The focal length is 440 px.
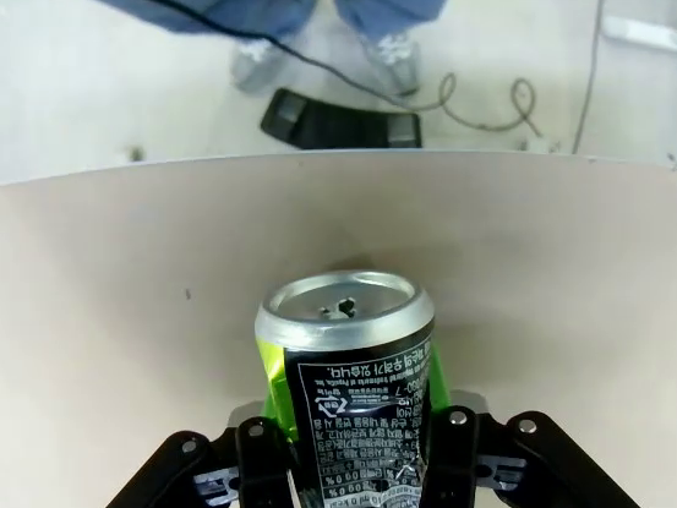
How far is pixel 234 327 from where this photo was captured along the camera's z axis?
6.02 inches

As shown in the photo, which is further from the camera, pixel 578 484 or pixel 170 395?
pixel 170 395

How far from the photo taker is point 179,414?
0.16m

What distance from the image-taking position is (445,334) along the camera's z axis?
0.496ft

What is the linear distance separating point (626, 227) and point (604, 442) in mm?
99

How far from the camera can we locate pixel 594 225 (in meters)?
0.14

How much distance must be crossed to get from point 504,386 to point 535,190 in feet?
0.24

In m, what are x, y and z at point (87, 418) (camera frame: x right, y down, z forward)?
(-0.113, 0.072, 0.168)

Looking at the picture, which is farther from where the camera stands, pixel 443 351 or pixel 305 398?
pixel 443 351

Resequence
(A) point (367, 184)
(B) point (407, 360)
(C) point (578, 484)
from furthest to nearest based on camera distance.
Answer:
1. (A) point (367, 184)
2. (B) point (407, 360)
3. (C) point (578, 484)

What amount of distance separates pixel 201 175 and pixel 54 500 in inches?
8.17

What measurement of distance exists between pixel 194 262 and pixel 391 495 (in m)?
0.10

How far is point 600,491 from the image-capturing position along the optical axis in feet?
0.25

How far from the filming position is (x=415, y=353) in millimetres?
106

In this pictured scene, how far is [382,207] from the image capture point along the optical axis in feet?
0.46

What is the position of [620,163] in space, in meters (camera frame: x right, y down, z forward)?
(0.098, -0.033, 0.132)

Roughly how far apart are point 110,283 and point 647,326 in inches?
8.24

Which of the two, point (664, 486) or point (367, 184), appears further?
point (664, 486)

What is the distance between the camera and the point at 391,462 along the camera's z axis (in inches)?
4.22

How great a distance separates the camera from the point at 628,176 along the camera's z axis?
0.437 ft

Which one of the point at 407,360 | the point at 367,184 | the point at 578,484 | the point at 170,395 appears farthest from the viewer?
the point at 170,395

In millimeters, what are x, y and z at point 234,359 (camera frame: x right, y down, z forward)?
(-38, 38, 156)

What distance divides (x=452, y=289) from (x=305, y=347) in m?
0.06
